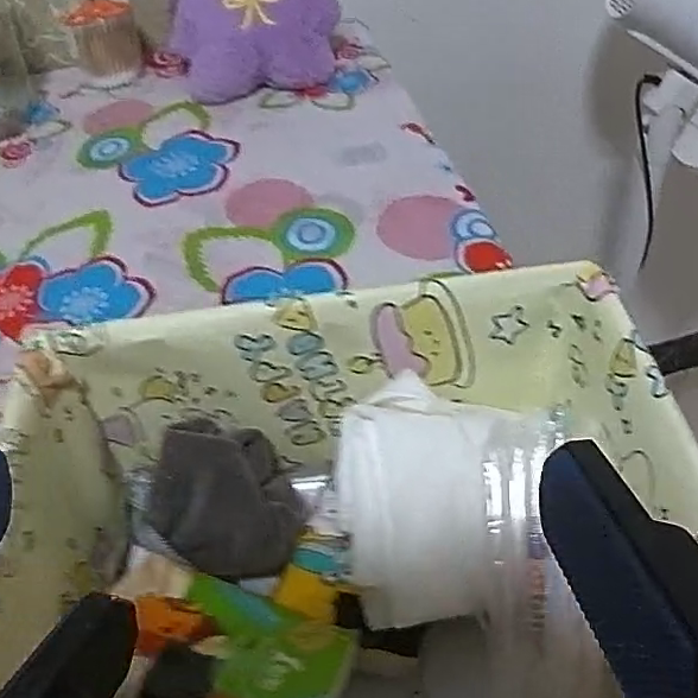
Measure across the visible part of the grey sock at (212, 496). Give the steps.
Physical size ≈ 5.2 cm
Endpoints: (151, 482), (303, 519)
Apparent size = √((303 − 151)² + (519 − 482)²) = 156 px
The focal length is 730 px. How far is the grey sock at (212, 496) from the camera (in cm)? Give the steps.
Distance = focal length × physical size ÷ apparent size = 730 × 5.2 ÷ 156 = 24.3 cm
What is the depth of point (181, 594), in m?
0.200
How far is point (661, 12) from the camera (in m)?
0.553
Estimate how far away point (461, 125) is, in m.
0.788
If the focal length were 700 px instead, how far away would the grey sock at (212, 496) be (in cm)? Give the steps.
Distance = focal length × physical size ÷ apparent size = 700 × 5.2 ÷ 156 = 23.3 cm
